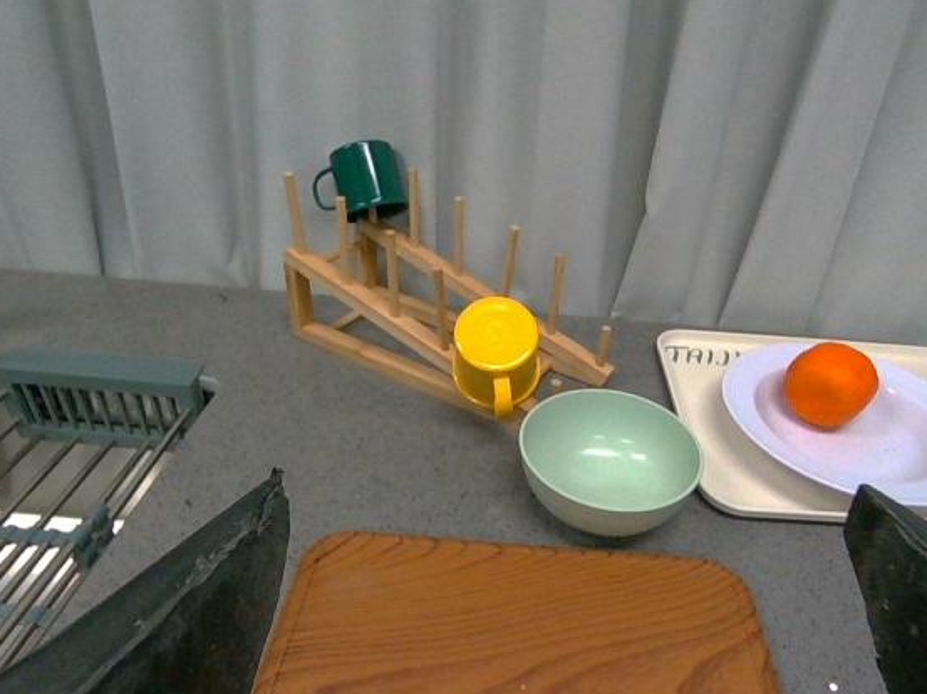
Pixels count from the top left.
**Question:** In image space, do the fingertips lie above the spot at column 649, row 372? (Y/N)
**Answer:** N

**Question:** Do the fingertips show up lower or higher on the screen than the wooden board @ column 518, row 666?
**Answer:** higher

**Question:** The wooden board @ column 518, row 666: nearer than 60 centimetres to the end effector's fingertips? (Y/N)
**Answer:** Y

